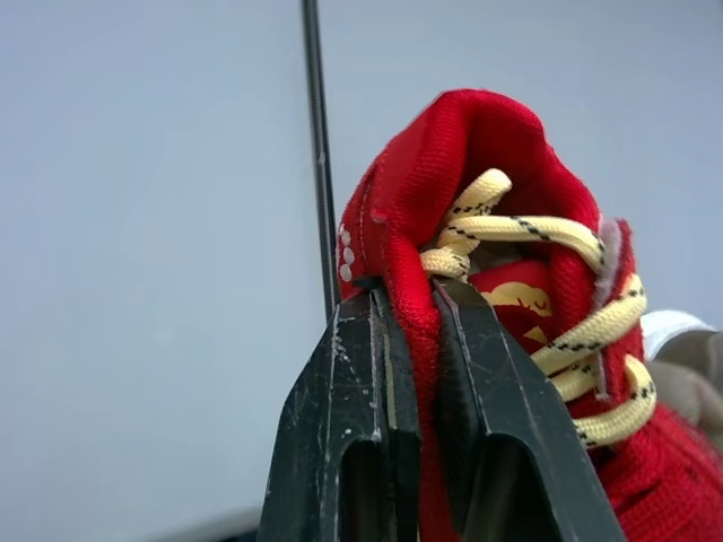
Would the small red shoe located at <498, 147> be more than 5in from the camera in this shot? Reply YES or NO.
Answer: NO.
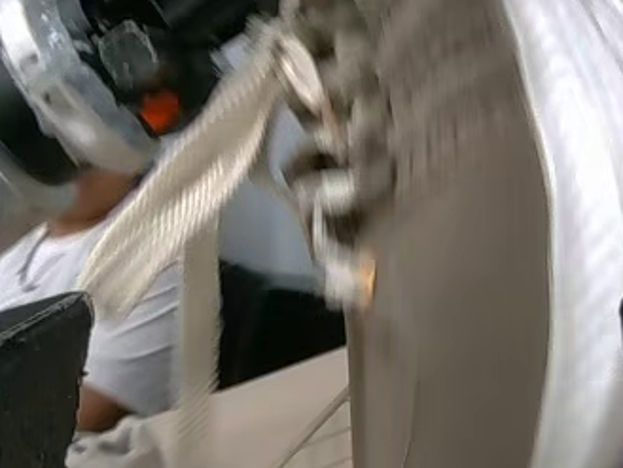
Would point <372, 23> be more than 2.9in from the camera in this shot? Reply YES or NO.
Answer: YES.
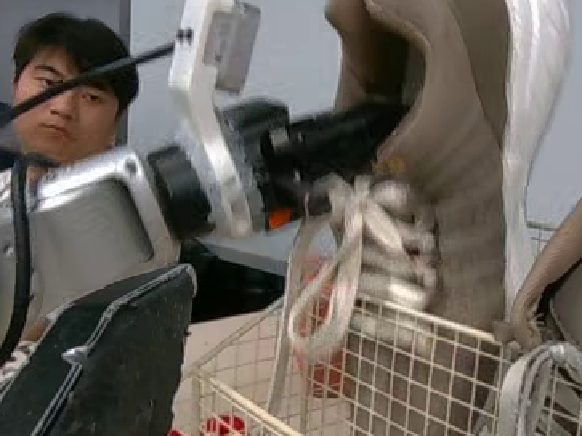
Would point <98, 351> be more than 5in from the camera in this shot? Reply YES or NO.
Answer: NO.
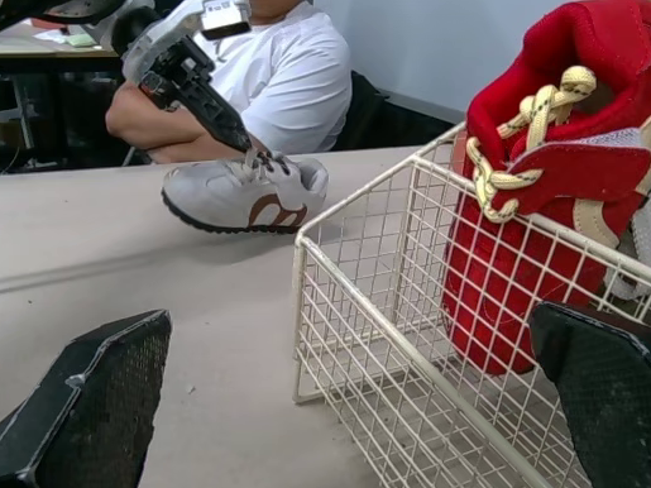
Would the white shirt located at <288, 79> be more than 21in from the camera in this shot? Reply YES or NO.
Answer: YES.
